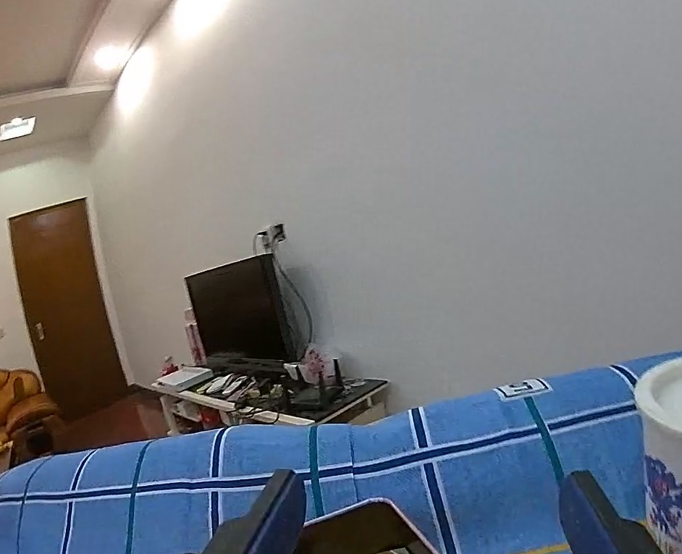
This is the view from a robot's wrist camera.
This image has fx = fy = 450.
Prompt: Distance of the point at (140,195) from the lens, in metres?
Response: 3.040

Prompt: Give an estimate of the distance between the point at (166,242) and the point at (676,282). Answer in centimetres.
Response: 278.1

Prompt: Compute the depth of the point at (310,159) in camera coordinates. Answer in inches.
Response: 66.8

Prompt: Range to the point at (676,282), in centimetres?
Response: 84.8

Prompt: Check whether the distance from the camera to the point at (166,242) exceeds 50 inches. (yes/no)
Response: Yes

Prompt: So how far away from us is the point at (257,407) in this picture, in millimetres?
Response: 1595

